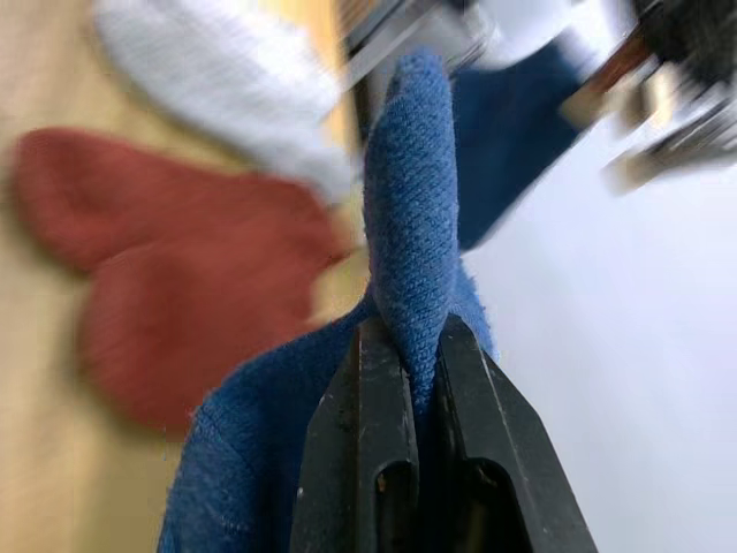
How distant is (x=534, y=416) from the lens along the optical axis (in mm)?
65

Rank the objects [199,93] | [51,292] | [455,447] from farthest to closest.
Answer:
[199,93] → [51,292] → [455,447]

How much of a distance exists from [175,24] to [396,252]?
273 millimetres

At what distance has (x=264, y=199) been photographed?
275mm

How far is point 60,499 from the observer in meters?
0.152

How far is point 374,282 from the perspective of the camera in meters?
0.079

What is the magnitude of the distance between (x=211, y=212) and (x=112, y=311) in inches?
2.95

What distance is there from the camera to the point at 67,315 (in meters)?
0.173

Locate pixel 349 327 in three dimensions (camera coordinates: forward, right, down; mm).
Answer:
(105, -5, 12)

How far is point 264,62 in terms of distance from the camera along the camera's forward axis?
322 millimetres

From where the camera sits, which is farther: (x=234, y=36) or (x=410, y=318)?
(x=234, y=36)

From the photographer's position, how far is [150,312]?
0.635ft

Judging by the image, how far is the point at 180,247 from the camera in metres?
0.211

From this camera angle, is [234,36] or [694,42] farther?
[234,36]

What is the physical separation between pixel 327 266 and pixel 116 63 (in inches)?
6.49

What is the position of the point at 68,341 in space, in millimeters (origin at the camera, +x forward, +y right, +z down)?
(170, -116, 26)

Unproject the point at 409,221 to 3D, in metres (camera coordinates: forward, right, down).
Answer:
(0.072, 0.006, -0.009)

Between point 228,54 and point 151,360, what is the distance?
8.27 inches

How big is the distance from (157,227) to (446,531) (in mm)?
188

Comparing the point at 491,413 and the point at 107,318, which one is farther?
the point at 107,318

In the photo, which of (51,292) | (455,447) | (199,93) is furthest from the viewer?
(199,93)

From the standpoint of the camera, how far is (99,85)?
22.3 cm

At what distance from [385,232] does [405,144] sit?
14 millimetres
